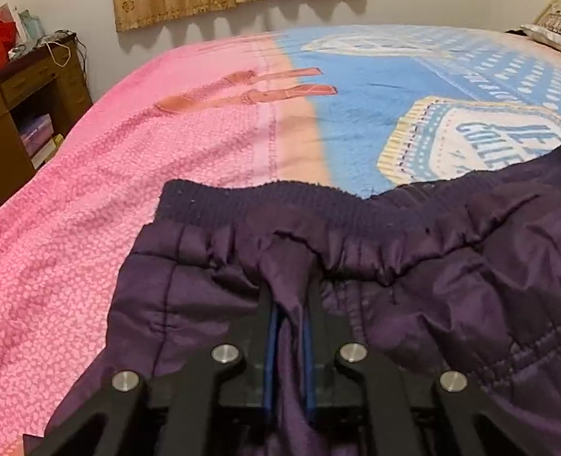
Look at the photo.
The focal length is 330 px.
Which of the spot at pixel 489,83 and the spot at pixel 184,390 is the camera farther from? spot at pixel 489,83
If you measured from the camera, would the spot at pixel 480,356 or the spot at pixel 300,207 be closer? spot at pixel 480,356
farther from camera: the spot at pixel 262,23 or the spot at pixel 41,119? spot at pixel 262,23
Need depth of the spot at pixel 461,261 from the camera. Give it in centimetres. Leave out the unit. 12.7
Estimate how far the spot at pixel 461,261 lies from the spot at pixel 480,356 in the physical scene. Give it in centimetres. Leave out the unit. 4.4
